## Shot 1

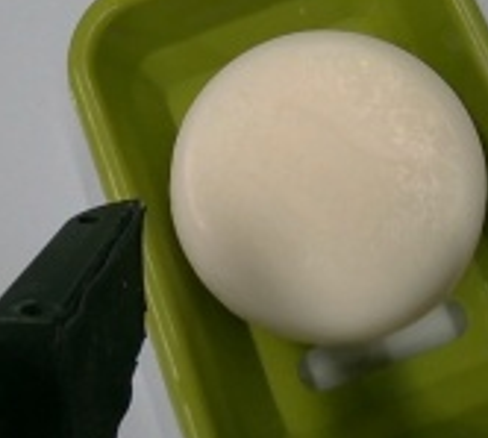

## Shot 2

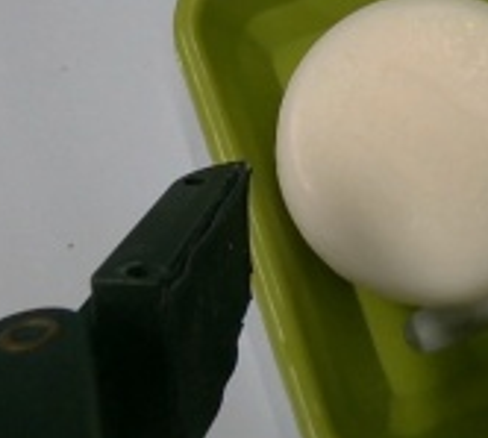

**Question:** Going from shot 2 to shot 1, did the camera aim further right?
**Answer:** yes

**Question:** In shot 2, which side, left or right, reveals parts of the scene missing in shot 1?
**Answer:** left

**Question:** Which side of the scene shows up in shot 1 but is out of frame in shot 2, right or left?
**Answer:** right

